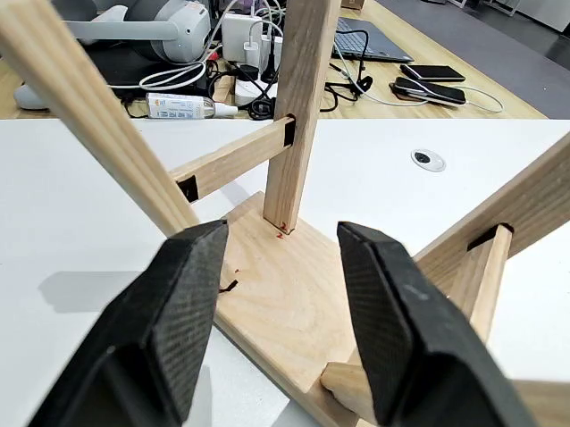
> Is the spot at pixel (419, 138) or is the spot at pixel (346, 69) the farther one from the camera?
The spot at pixel (346, 69)
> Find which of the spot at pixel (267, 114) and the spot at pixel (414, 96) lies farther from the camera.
The spot at pixel (414, 96)
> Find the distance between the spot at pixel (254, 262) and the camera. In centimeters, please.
27 centimetres
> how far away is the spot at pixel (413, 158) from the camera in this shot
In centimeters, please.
47 centimetres
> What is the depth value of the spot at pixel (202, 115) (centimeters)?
45 centimetres
